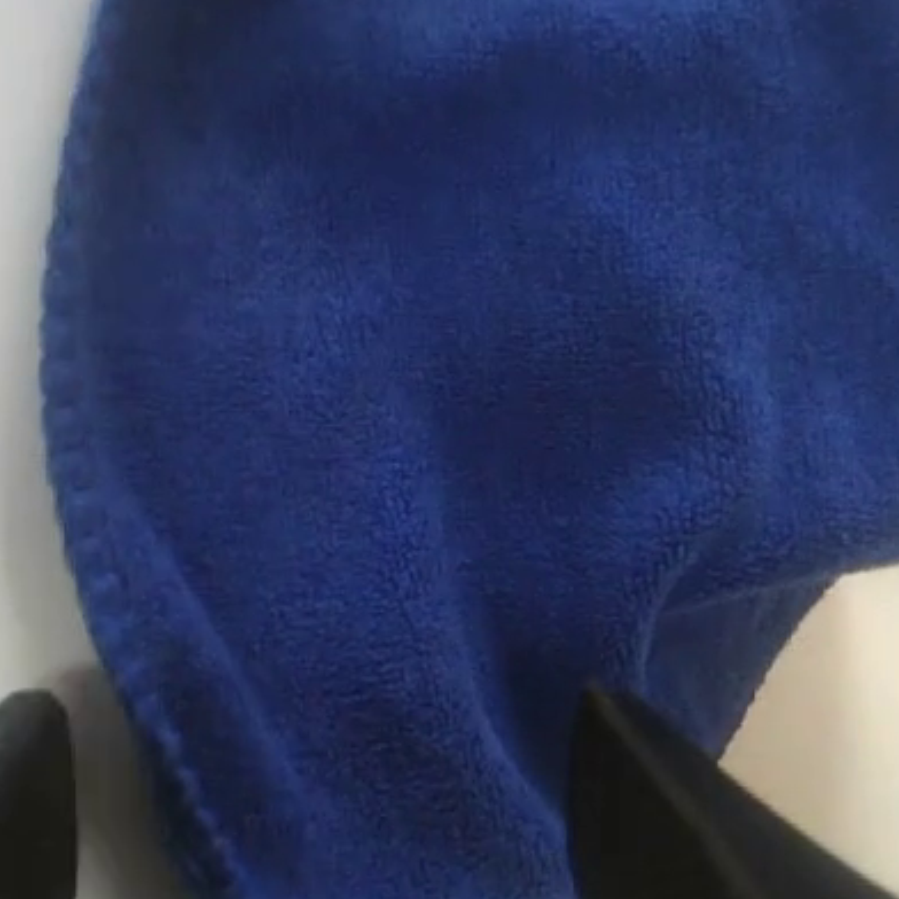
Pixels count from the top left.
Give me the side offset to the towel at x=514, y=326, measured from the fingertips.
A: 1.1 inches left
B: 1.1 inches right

B: 1.1 inches right

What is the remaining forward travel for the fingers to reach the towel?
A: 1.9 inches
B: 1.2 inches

A: 1.9 inches

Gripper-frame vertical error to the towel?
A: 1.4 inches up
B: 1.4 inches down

A: 1.4 inches up

